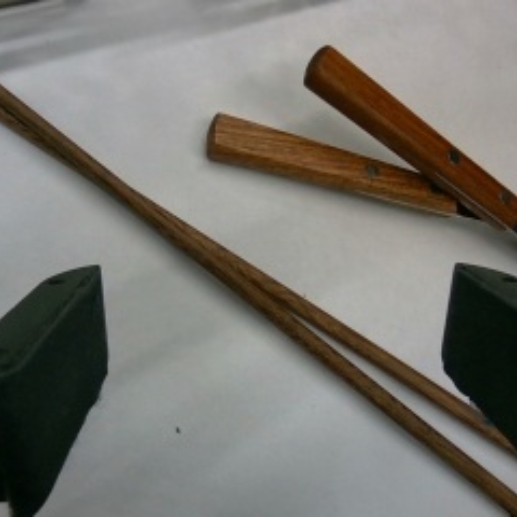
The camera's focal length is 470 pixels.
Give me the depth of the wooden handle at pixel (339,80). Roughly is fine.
0.16 m
